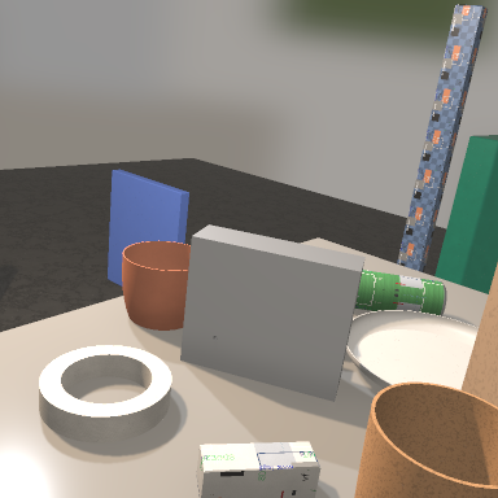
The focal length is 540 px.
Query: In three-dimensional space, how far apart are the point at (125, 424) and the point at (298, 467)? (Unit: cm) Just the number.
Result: 14.0
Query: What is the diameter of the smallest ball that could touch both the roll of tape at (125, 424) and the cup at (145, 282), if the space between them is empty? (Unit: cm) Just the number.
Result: 7.7
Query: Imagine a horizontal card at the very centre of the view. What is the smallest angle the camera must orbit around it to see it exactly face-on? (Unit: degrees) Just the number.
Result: 71
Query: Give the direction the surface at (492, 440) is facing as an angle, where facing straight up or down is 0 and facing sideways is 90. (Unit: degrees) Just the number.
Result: 88
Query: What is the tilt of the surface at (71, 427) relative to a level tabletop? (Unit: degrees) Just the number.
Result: 90
